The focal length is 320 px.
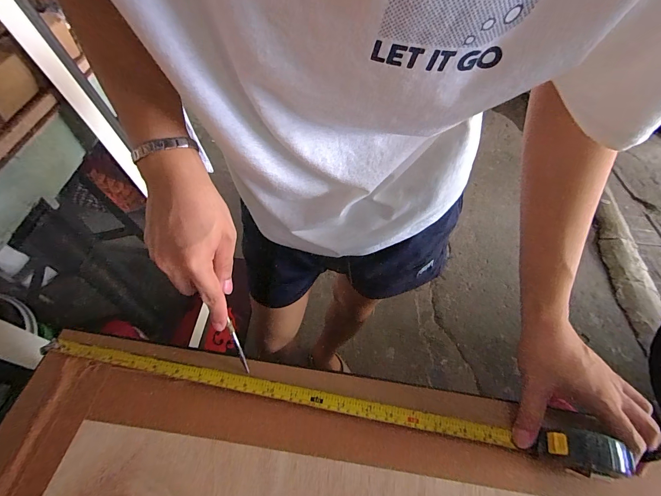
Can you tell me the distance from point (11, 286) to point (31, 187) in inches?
25.08

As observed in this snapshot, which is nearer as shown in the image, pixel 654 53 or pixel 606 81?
pixel 654 53

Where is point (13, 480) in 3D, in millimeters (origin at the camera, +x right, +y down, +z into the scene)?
(-286, 210, 295)

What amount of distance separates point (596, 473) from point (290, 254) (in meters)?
0.41

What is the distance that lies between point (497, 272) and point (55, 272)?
172.1 centimetres

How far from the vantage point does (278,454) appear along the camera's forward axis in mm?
316

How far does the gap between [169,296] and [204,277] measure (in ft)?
3.28

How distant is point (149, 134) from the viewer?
28.8cm

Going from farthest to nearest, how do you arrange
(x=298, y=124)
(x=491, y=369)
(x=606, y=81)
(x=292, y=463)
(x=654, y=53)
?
1. (x=491, y=369)
2. (x=292, y=463)
3. (x=298, y=124)
4. (x=606, y=81)
5. (x=654, y=53)

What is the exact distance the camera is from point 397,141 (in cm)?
32.0

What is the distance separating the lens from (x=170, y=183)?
29.0 centimetres

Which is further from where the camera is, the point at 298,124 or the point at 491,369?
the point at 491,369

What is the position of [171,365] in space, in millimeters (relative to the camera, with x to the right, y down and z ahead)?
(-173, 128, 356)

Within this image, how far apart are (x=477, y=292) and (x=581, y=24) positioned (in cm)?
127.8

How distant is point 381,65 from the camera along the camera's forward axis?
0.643 feet

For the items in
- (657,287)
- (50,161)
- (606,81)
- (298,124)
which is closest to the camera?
(606,81)

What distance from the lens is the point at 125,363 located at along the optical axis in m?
0.35

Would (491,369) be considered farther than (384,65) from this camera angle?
Yes

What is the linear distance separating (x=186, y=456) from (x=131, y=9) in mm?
362

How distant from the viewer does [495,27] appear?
0.567ft

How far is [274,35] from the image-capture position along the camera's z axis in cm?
19.4

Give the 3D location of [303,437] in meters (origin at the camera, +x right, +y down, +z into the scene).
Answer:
(-0.027, 0.188, 0.324)

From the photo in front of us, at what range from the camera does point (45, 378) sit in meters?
0.34
